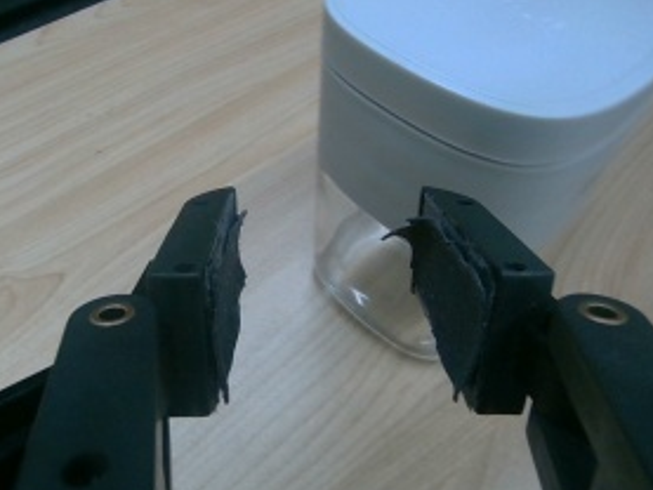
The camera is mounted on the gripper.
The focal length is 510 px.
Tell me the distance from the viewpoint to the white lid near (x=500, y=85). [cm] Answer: That's 10.2 centimeters.
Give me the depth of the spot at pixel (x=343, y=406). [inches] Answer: Somewhere near 7.1 inches.
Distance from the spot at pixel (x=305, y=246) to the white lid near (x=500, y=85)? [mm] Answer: Estimated: 130 millimeters.
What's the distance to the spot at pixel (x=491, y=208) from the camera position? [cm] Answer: Its depth is about 11.5 centimeters.
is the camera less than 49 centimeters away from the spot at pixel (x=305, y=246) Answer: yes
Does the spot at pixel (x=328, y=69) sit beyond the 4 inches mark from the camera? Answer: yes
